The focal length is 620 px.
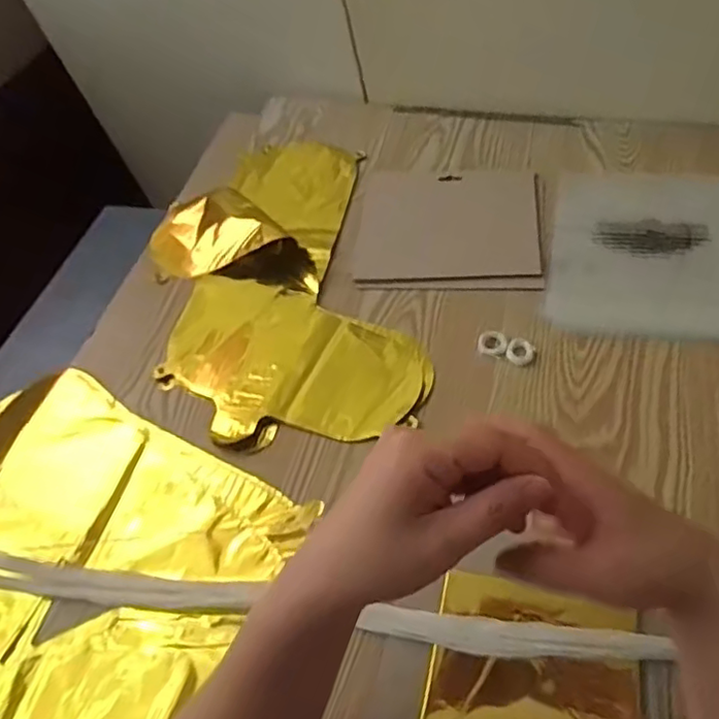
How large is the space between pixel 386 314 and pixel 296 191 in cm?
21.5

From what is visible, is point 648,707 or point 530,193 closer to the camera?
point 648,707

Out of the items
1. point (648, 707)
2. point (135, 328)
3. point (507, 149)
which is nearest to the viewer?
point (648, 707)

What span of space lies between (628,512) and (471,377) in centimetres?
29.3

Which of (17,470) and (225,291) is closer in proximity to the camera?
(17,470)

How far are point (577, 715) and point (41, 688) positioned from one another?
366mm

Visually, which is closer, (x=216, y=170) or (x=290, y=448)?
(x=290, y=448)

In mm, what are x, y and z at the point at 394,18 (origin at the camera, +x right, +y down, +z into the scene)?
(46, -394, 723)

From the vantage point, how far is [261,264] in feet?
2.25

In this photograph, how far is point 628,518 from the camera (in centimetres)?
26.5

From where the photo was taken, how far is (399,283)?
64.2 centimetres

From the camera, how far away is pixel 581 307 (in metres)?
0.70

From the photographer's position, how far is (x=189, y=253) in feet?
2.36

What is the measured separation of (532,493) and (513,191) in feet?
1.72

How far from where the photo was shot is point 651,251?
60.0 centimetres

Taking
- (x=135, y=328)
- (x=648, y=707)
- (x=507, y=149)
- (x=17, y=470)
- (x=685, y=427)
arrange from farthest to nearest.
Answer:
(x=507, y=149), (x=135, y=328), (x=17, y=470), (x=685, y=427), (x=648, y=707)

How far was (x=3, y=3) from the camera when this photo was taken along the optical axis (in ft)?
3.44

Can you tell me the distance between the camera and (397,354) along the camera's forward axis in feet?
1.92

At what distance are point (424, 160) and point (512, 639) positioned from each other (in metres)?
0.55

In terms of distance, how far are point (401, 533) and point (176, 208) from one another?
60.4 centimetres

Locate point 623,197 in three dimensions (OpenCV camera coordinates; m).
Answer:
(0.314, -0.193, 0.685)

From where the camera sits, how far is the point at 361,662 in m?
0.44

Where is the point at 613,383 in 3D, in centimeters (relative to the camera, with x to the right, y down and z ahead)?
(22.7, 2.1, 51.9)
